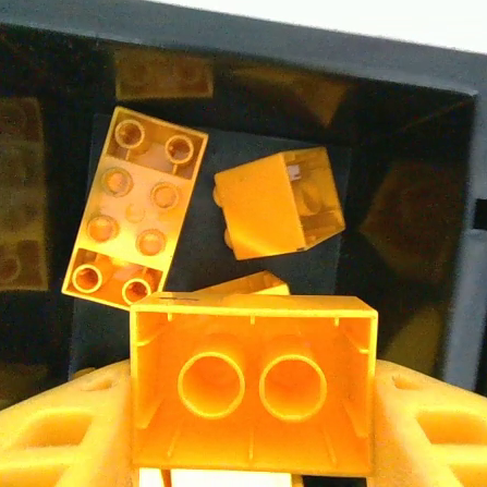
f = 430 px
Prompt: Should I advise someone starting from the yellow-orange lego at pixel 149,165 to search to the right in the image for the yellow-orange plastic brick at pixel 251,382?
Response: yes

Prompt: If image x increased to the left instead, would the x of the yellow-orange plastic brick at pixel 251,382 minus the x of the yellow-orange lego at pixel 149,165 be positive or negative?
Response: negative

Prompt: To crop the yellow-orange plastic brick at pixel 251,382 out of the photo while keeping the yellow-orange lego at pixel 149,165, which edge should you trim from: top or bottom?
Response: bottom

